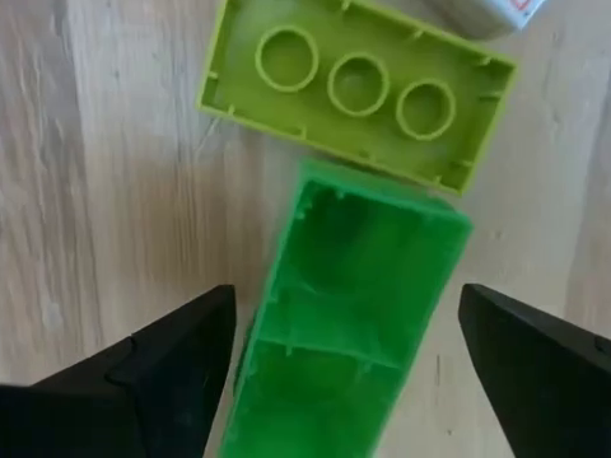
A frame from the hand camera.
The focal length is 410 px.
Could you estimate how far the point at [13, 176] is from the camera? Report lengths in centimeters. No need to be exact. 10 cm.
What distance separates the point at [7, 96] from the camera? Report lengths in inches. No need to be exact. 4 in.
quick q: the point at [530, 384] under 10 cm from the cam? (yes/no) Yes.
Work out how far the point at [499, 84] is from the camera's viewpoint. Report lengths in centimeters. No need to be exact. 9 cm.
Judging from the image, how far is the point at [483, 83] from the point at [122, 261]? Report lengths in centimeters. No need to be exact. 10 cm.
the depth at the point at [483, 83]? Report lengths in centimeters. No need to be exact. 9 cm.
